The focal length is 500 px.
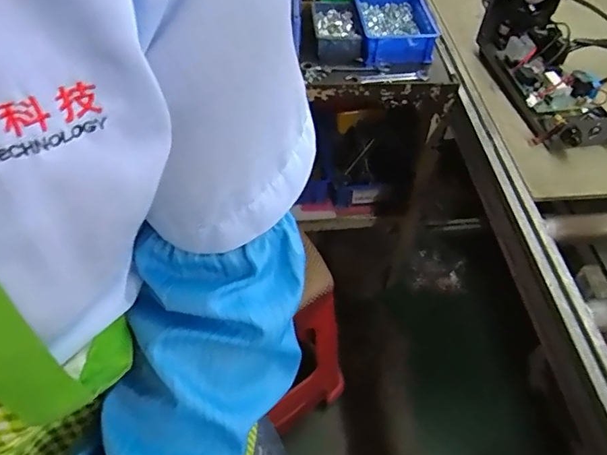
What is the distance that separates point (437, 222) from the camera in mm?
1601

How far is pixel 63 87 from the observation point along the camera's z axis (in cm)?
14.8

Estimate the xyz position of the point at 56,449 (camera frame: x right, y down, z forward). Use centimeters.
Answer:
(-16.3, 14.8, 35.7)

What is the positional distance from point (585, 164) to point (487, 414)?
0.945m

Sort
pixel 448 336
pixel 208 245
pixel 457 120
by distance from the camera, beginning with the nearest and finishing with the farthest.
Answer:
pixel 208 245 → pixel 457 120 → pixel 448 336

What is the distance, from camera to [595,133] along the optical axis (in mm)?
796

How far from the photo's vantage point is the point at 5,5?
5.02 inches

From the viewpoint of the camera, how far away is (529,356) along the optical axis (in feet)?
4.458

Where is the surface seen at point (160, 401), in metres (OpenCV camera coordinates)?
(-0.082, 0.100, 0.303)

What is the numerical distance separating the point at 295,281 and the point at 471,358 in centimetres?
138.2

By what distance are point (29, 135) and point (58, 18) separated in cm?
3.6

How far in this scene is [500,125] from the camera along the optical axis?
874 mm

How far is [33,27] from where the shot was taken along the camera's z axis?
133 mm

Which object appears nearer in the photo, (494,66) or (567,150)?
(567,150)

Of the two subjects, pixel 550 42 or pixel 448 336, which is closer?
pixel 550 42

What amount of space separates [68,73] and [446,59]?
3.304ft

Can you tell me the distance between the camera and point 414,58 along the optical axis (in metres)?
0.967

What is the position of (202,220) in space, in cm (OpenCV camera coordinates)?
(-5.1, -0.4, 25.8)

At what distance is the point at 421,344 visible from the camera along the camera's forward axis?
1.673m

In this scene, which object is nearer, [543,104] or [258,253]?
[258,253]

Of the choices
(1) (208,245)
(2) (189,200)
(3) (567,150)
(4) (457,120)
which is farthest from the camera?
(4) (457,120)

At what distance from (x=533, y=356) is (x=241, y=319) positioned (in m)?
1.287

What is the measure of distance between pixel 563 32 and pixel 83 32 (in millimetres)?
1042
